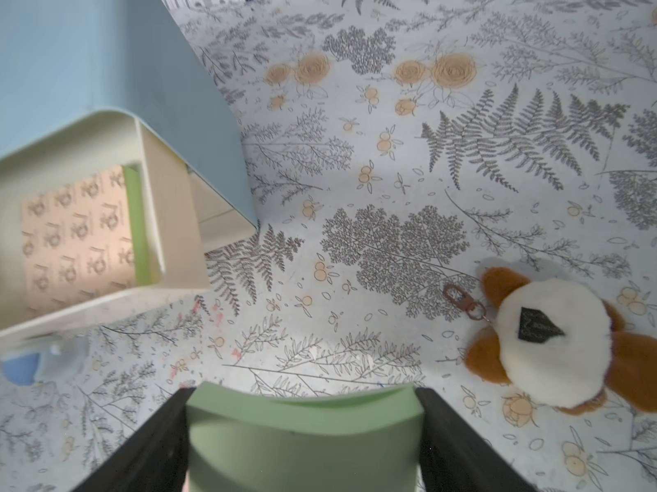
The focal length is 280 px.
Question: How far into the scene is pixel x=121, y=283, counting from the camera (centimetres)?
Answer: As far as I can tell, pixel x=121, y=283 is 14.4 cm from the camera.

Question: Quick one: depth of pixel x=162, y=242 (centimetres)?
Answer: Along the camera's viewing axis, pixel x=162, y=242 is 11.8 cm out.

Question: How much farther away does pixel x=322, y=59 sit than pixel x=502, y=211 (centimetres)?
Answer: With pixel x=502, y=211 set to zero depth, pixel x=322, y=59 sits at 7.6 cm.

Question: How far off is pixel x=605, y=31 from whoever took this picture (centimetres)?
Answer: The depth at pixel x=605, y=31 is 26.9 cm.

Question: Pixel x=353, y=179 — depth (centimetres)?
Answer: As far as I can tell, pixel x=353, y=179 is 26.8 cm from the camera.

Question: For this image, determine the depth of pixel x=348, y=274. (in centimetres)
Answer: Pixel x=348, y=274 sits 24.4 cm from the camera.

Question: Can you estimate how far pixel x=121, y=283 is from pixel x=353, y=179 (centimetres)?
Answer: Pixel x=353, y=179 and pixel x=121, y=283 are 20.2 cm apart.

